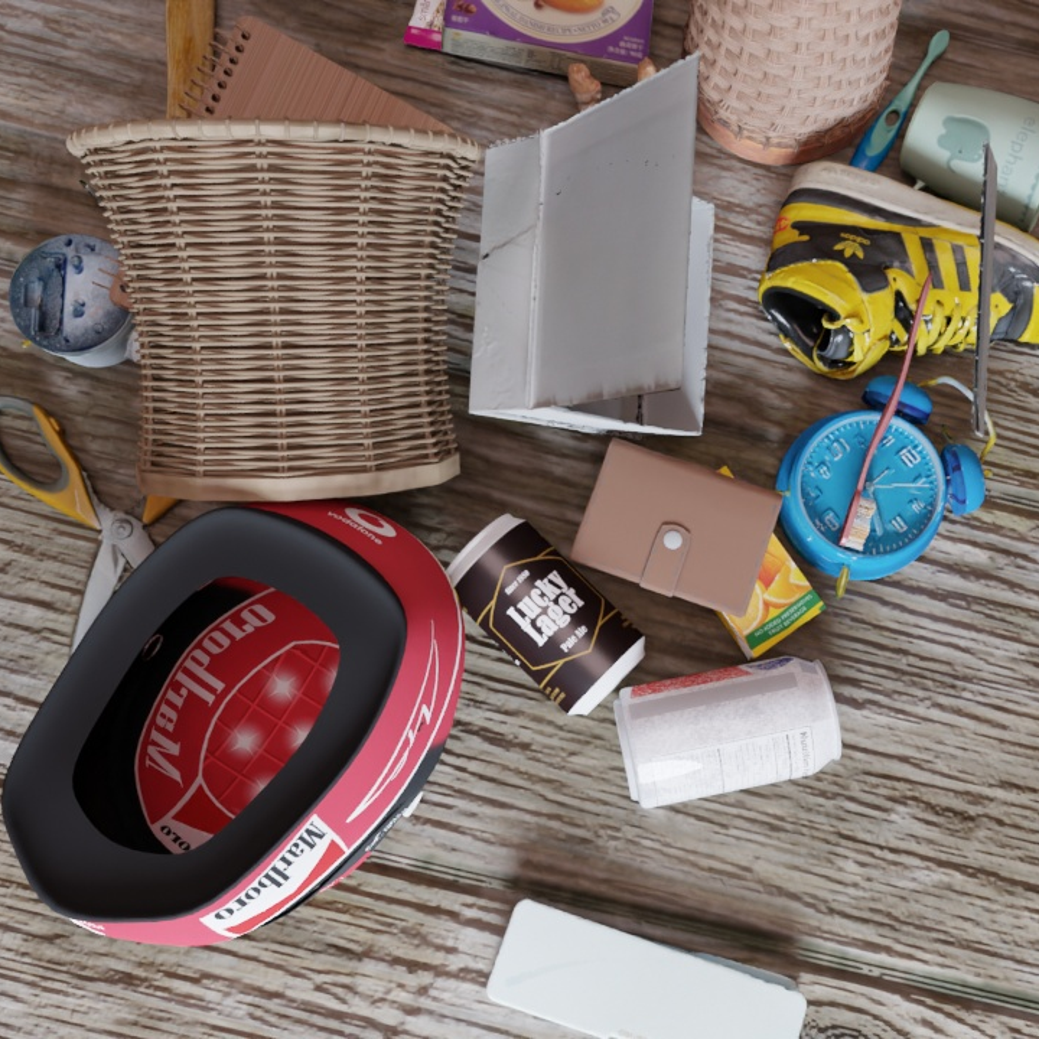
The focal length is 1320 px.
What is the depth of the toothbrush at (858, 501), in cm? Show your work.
Opposite edges: (926, 276), (852, 549)
True size across the line of sight ~ 18.2 cm
Size in the image = sqrt((926 - 852)**2 + (549 - 276)**2) = 283 px
Distance = focal length * true size / size in the image = 1320 * 18.2 / 283 = 84.9 cm
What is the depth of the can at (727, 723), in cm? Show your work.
Opposite edges: (620, 749), (836, 705)
True size across the line of sight ~ 14.3 cm
Size in the image = sqrt((836 - 620)**2 + (749 - 705)**2) = 220 px
Distance = focal length * true size / size in the image = 1320 * 14.3 / 220 = 85.8 cm
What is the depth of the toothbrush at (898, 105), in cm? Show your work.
Opposite edges: (949, 33), (859, 168)
True size across the line of sight ~ 11.8 cm
Size in the image = sqrt((949 - 859)**2 + (168 - 33)**2) = 162 px
Distance = focal length * true size / size in the image = 1320 * 11.8 / 162 = 96.1 cm
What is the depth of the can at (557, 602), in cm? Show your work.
Opposite edges: (470, 539), (618, 686)
True size across the line of sight ~ 13.5 cm
Size in the image = sqrt((618 - 470)**2 + (686 - 539)**2) = 209 px
Distance = focal length * true size / size in the image = 1320 * 13.5 / 209 = 85.3 cm
